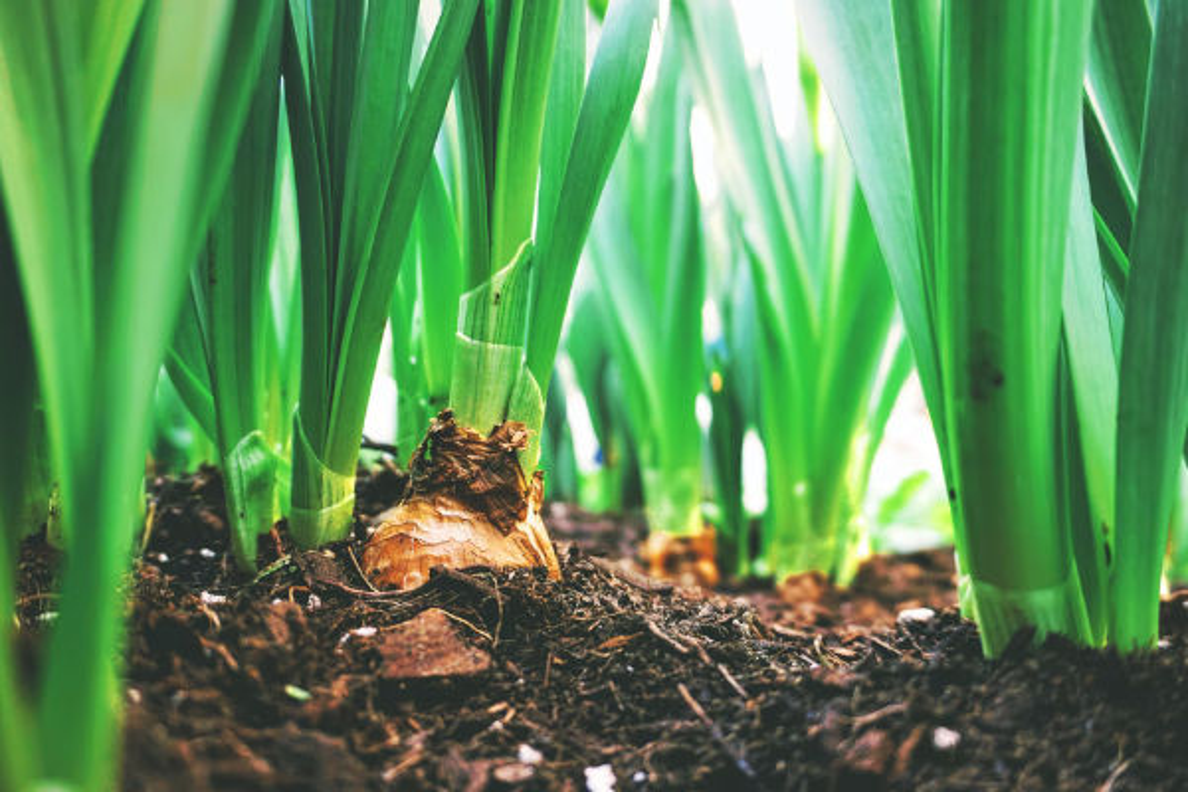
Could you estimate how far the green stalk at <238, 323> is from the camera?
A. 169 mm
B. 407 mm
C. 262 mm
Answer: C.
With the pale green stem base at <1024, 610> as zero, what's the depth of the plant root at <462, 509>?
A. 49 mm
B. 212 mm
C. 102 mm
Answer: A.
I'd like to know which is nearer the camera: the spot at <1121, 117> or the spot at <1042, 339>.
A. the spot at <1121, 117>
B. the spot at <1042, 339>
Answer: B.
